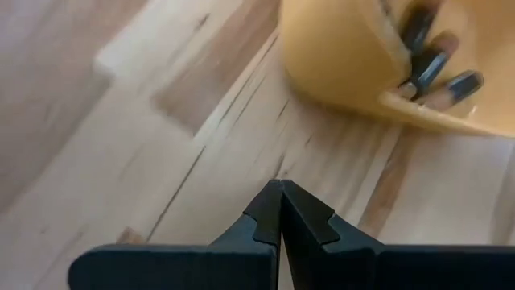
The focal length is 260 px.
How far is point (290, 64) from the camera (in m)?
0.10
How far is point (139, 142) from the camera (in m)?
0.10
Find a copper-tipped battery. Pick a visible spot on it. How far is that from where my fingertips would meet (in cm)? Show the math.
Where the fingertips would meet: at (283, 193), depth ~ 11.0 cm
Copper-tipped battery: at (465, 84), depth ~ 14.0 cm
Forward = object depth - fingertip depth = 14.0 - 11.0 = 3.0 cm
Right of the fingertips ~ 10.2 cm
Down from the fingertips ~ -5.3 cm
Straight-line distance = sqrt(forward**2 + right**2 + down**2) = sqrt(3.0**2 + 10.2**2 + (-5.3)**2) = 11.9 cm
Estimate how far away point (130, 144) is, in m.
0.09
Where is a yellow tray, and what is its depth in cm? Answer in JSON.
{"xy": [346, 56], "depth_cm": 7.8}
